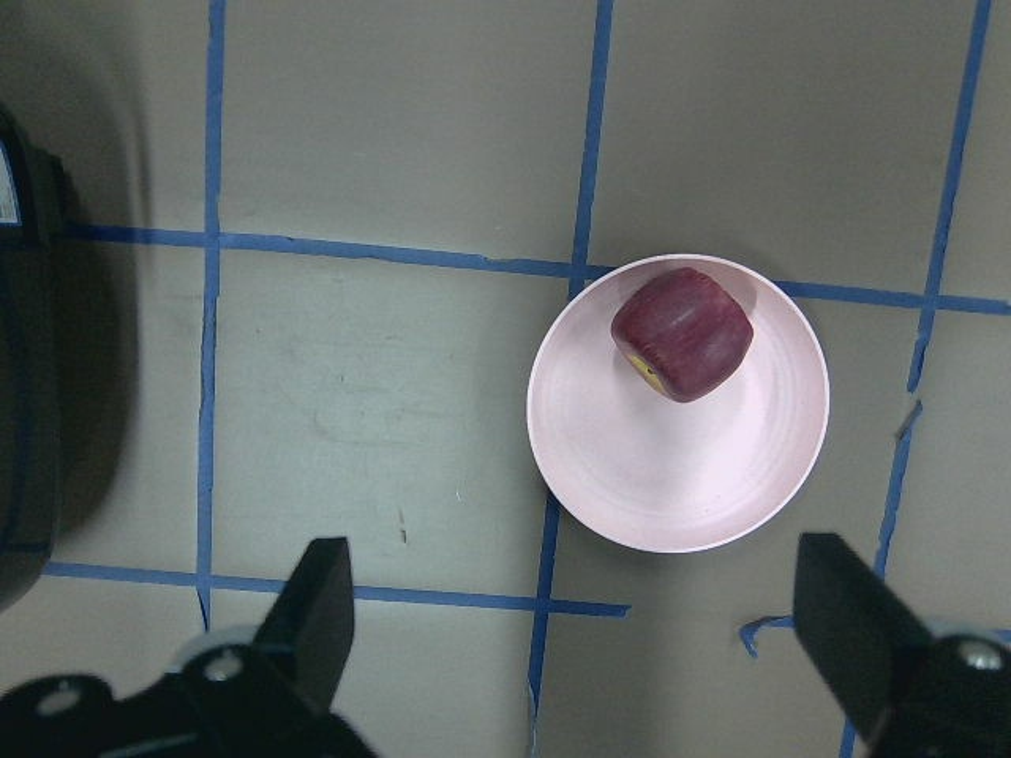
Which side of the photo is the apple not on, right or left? left
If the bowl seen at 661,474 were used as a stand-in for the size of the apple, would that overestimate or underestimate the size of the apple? overestimate
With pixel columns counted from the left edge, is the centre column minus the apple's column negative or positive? negative
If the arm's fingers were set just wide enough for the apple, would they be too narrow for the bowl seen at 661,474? yes
